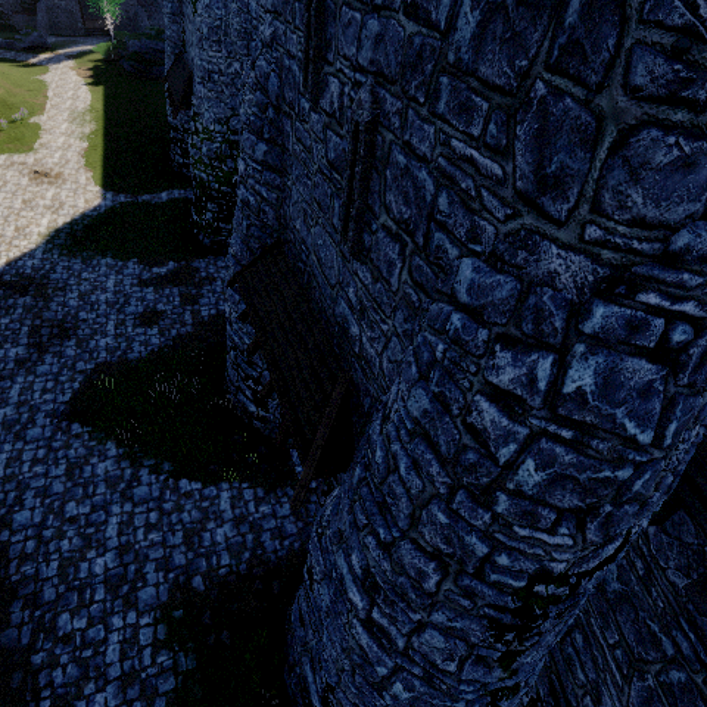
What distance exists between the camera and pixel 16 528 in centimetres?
1108

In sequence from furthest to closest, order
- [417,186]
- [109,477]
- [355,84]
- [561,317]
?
[109,477] > [355,84] > [417,186] > [561,317]

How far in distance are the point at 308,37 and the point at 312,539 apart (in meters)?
7.86

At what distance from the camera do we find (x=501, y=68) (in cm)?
354

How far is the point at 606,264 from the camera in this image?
3163 mm

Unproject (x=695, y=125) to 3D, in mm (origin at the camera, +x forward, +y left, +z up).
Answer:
(2605, -1814, 1212)

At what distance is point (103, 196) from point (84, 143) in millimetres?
7835

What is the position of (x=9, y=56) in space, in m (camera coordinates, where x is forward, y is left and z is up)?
(42.48, 32.35, 27.84)

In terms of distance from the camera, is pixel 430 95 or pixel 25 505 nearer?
pixel 430 95

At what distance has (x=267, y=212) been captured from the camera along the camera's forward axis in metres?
10.3

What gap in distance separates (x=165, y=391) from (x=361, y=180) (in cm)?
1155

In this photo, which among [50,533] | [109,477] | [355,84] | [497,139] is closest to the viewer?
[497,139]

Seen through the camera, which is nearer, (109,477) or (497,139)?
(497,139)

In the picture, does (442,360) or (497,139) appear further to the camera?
(442,360)

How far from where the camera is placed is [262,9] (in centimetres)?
910

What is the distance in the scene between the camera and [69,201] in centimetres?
2317

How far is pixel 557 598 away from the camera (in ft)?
16.2

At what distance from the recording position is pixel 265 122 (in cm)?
940

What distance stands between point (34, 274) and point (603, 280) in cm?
2124

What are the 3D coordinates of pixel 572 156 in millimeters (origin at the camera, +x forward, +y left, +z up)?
(3093, -1391, 1260)

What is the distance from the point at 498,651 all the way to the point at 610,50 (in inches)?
223

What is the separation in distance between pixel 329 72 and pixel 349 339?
3819 mm

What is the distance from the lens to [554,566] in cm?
440
